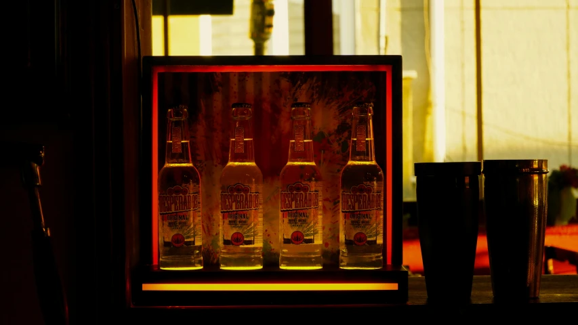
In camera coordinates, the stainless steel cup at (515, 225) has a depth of 1.090 m.
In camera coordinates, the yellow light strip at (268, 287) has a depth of 1.104 m.
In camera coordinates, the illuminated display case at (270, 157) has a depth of 1.202 m.
